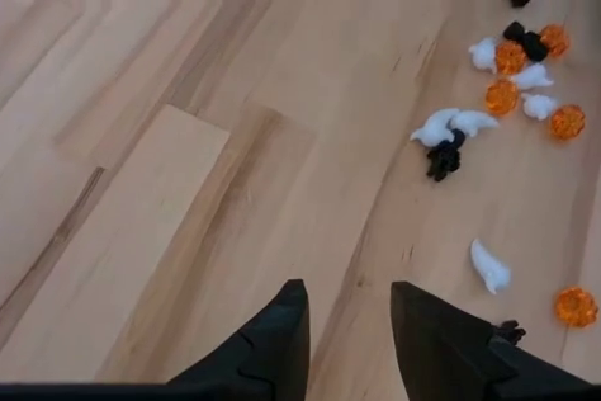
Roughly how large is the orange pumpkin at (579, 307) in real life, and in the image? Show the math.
Actual size ≈ 2.3 cm
Endpoints: (555, 307), (597, 307)
Size in pixels = 597 − 555 = 42 px
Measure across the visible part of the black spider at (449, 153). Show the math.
Actual size ≈ 3.0 cm
Endpoints: (427, 173), (463, 142)
Size in pixels = √((463 − 427)² + (173 − 142)²) = 48 px
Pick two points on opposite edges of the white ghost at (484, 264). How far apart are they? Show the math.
Actual size ≈ 2.8 cm
Endpoints: (471, 251), (506, 286)
Size in pixels = √((506 − 471)² + (286 − 251)²) = 49 px
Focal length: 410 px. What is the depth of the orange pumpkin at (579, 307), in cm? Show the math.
Distance = focal length × actual size ÷ size in pixels = 410 × 2.3 ÷ 42 = 22.5 cm
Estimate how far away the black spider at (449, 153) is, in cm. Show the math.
Distance = focal length × actual size ÷ size in pixels = 410 × 3.0 ÷ 48 = 25.6 cm
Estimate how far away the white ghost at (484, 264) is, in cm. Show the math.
Distance = focal length × actual size ÷ size in pixels = 410 × 2.8 ÷ 49 = 23.4 cm
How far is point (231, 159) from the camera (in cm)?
23.5
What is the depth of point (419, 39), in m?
0.283
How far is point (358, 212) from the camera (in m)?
0.241
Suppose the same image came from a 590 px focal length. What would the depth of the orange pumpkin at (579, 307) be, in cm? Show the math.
Distance = focal length × actual size ÷ size in pixels = 590 × 2.3 ÷ 42 = 32.3 cm
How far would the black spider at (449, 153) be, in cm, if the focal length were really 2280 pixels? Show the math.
Distance = focal length × actual size ÷ size in pixels = 2280 × 3.0 ÷ 48 = 142.5 cm
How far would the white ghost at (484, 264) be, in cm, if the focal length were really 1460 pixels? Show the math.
Distance = focal length × actual size ÷ size in pixels = 1460 × 2.8 ÷ 49 = 83.4 cm
